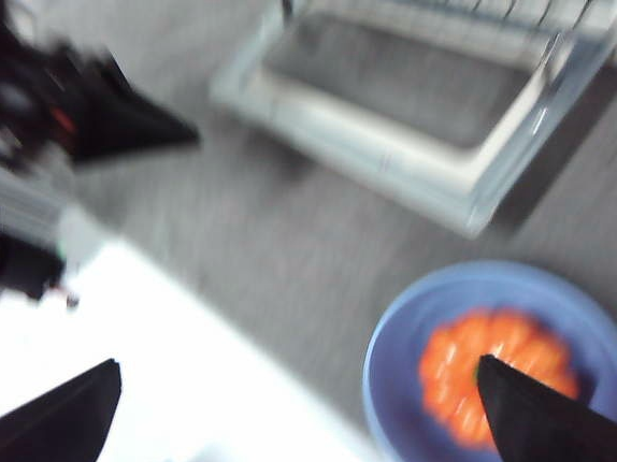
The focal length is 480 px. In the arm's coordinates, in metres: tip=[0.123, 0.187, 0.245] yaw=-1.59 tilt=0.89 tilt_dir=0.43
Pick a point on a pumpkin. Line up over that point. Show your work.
Pumpkin: pixel (452, 377)
Going straight down, the gripper lands at: (451, 424)
Error right in the image ≈ 0.004 m
Error up in the image ≈ 0.025 m
Image right, in the arm's axes = (cos(yaw), sin(yaw)) = (cos(-1.59), sin(-1.59)) = (-0.019, -1.000)
Image up, in the arm's axes = (-sin(yaw), cos(yaw)) = (1.000, -0.019)
Move = error right × image right + error up × image up = 0.004 × (-0.019, -1.000) + 0.025 × (1.000, -0.019) = (0.025, -0.004) m
Target = tip + move = (0.123, 0.187) + (0.025, -0.004) = (0.148, 0.183) m
Distance to move = √(0.025² + (-0.004)²) = 0.025 m
Lined up already (within 0.02 m)? 0.025 ≥ 0.02, so no
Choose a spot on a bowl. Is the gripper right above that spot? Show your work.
Bowl: pixel (402, 430)
Going straight down, the gripper lands at: (451, 424)
Error right in the image ≈ -0.032 m
Error up in the image ≈ -0.002 m
Image right, in the arm's axes = (cos(yaw), sin(yaw)) = (cos(-1.59), sin(-1.59)) = (-0.019, -1.000)
Image up, in the arm's axes = (-sin(yaw), cos(yaw)) = (1.000, -0.019)
Move = error right × image right + error up × image up = -0.032 × (-0.019, -1.000) + (-0.002) × (1.000, -0.019) = (-0.001, 0.032) m
Target = tip + move = (0.123, 0.187) + (-0.001, 0.032) = (0.122, 0.219) m
Distance to move = √((-0.001)² + 0.032²) = 0.032 m
Lined up (within 0.02 m)? 0.032 ≥ 0.02, so no
